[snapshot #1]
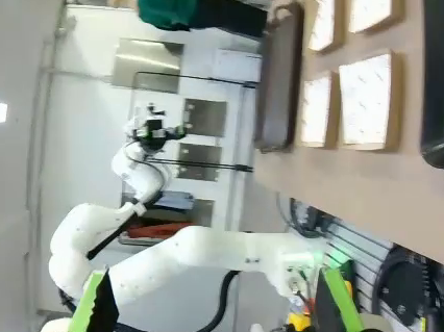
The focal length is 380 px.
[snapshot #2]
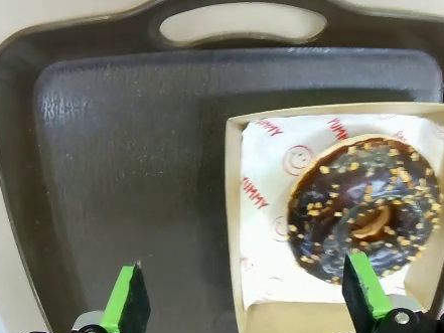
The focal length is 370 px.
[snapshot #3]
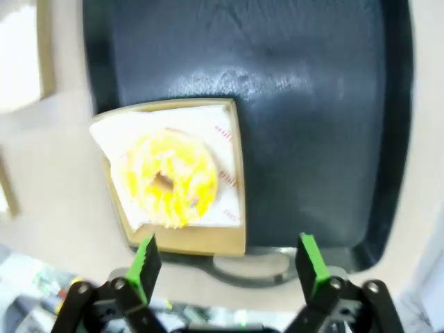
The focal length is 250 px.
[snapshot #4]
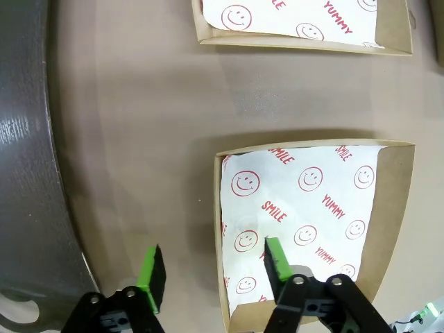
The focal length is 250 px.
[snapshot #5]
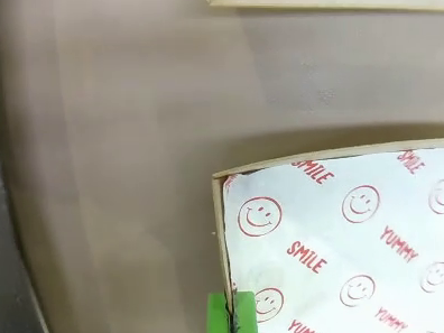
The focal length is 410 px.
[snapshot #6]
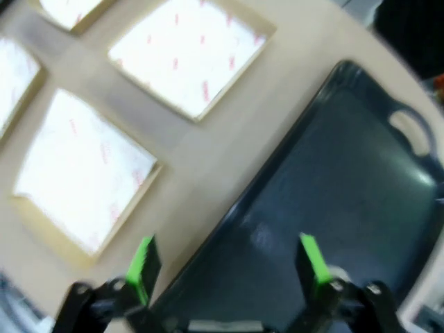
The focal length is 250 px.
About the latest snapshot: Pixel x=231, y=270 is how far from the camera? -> About 0.25 metres from the camera.
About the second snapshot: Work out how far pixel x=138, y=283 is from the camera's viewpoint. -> Looks like 0.13 metres.
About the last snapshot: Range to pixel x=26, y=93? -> Around 0.22 metres.
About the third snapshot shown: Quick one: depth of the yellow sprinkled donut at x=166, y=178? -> The camera is 0.22 metres from the yellow sprinkled donut at x=166, y=178.
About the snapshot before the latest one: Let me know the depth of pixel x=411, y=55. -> It's about 0.16 metres away.
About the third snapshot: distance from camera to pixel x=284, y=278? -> 0.25 metres or so.
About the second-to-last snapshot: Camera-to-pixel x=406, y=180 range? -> I'd estimate 0.16 metres.
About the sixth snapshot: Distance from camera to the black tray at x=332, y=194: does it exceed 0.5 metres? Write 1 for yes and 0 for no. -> 0
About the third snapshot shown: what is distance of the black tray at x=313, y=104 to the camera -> Close to 0.20 metres.
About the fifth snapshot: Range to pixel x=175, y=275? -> Estimated at 0.18 metres.
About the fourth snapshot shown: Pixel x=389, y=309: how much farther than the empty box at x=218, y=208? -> Something like 0.08 metres.
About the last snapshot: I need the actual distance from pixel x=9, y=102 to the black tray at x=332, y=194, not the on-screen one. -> That's roughly 0.42 metres.
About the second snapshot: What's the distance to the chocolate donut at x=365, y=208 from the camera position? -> It's 0.18 metres away.
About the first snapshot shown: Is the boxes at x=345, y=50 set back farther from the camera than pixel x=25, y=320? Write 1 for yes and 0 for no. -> 0
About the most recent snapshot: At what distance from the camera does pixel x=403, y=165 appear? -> 0.28 metres, roughly.
